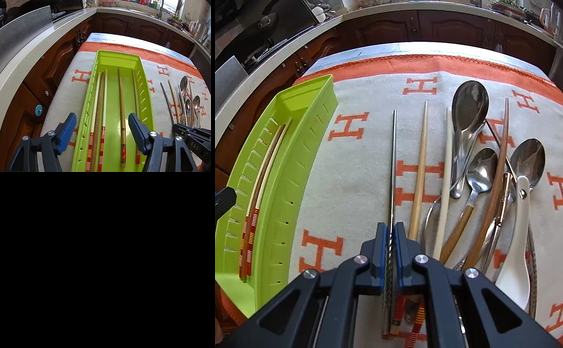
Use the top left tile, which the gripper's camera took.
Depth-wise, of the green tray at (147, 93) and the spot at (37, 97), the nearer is the green tray at (147, 93).
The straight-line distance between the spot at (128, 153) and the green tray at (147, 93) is 120 millimetres.
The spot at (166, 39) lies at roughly 738 millimetres from the camera.
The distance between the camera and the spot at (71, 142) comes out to 144 millimetres.
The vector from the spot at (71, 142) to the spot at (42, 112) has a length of 184 millimetres.
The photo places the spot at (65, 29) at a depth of 280 millimetres.
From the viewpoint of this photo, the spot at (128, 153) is 137 millimetres away.
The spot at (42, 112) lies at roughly 254 millimetres from the camera.
